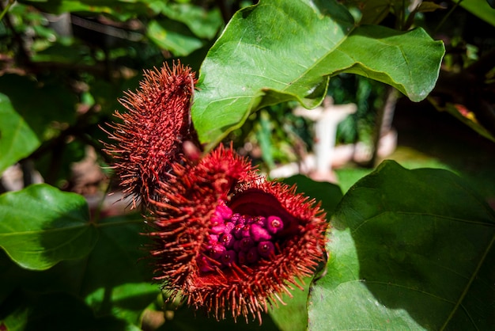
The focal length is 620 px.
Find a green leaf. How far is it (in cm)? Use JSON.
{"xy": [408, 256], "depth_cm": 18.4}
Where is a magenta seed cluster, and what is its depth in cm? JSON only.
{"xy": [238, 239], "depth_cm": 18.2}
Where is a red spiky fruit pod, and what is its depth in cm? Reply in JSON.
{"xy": [232, 236], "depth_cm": 18.3}
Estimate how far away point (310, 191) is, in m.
0.240
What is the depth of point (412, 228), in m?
0.189
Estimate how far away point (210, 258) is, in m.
0.177
